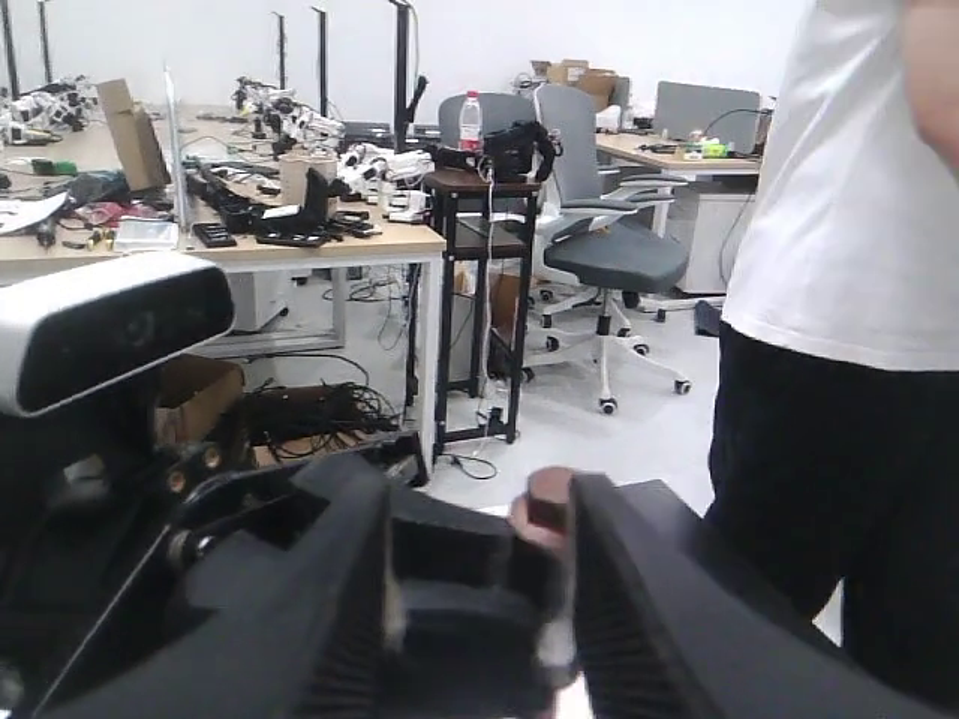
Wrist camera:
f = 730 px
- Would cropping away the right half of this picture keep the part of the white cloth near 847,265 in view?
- No
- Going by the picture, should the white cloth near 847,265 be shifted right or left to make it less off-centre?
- Left
